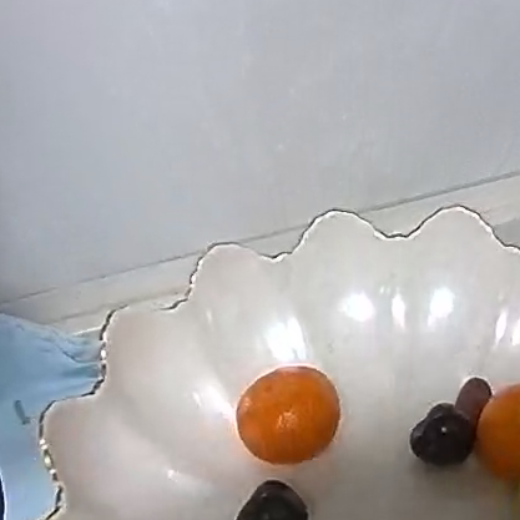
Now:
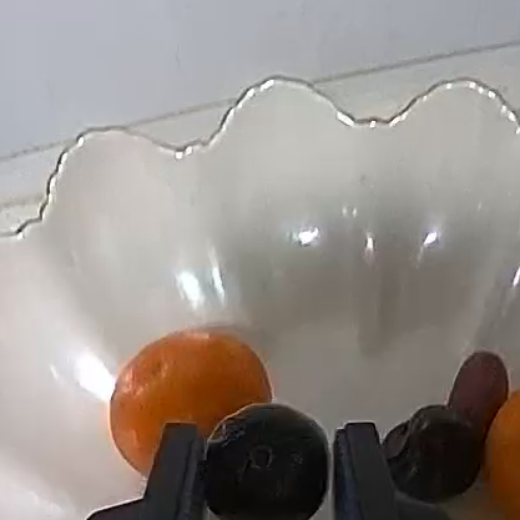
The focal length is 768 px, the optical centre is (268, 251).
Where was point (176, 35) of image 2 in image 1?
[270, 181]
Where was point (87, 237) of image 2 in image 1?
[216, 311]
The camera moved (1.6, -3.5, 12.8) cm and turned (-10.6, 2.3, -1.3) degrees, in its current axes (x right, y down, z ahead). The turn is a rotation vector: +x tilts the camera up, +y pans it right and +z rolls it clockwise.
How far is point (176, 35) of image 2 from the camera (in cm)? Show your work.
In image 1: (270, 181)
Lens distortion: too large to triangulate
Estimated depth ≈ 23.5 cm
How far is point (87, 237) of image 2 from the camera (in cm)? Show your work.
In image 1: (216, 311)
Lens distortion: small
With the camera's turn undone = (216, 311) rotated by (10.6, -2.3, 1.3) degrees = (185, 167)
Shift in x = 185 - 87 = 98 px
Pixels from centre = 185 - 268 = -83 px
Depth = (focal length × move right - pixels from centre × move ahead) / shift = (768 × 1.6 - (-83) × 12.8) / 98 = (1228.8 - (-1062.4)) / 98 = 2291.2 / 98 = 23.4 cm
